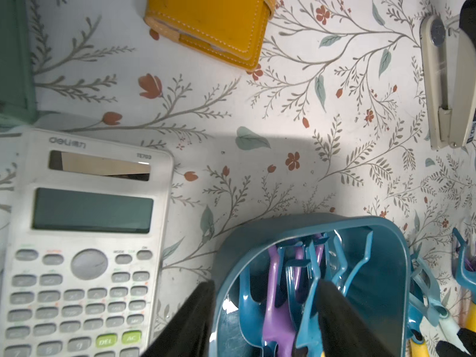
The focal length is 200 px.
1. If the gripper is at the image centre, which way, left or right, must it move in the image to reach the stapler at <452, 119>?
right
2. If a detector's box slid from the stapler at <452, 119> onto the yellow wallet at <220, 27> by mistake, did it slide right or left?
left
3. Would `dist(the yellow wallet at <220, 27>) < dist(the stapler at <452, 119>)` evaluate to true, with dist measured from the camera?
yes
